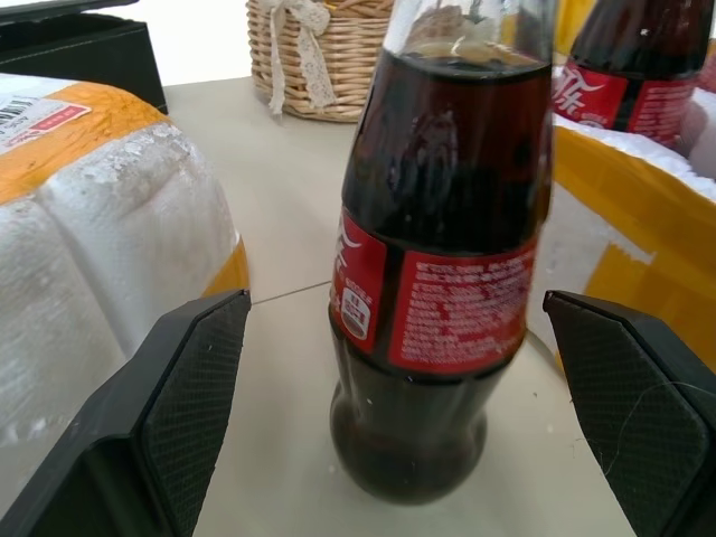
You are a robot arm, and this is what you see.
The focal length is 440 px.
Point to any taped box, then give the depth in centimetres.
(102, 235), 13.3 centimeters

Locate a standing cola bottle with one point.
(442, 281)

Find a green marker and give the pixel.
Not in frame.

